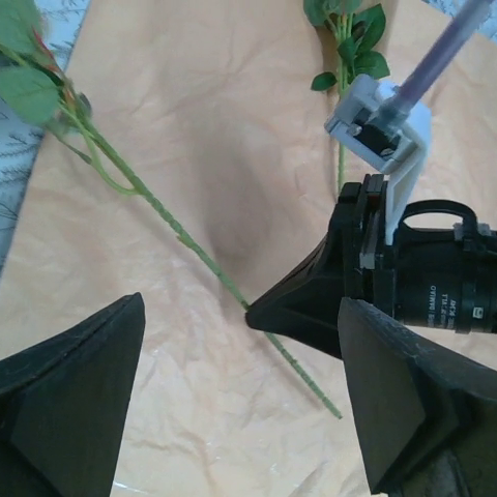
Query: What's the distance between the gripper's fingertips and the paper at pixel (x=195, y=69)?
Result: 27.7 cm
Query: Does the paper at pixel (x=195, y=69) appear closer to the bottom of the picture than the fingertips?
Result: no
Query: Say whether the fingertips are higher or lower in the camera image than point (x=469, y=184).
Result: lower
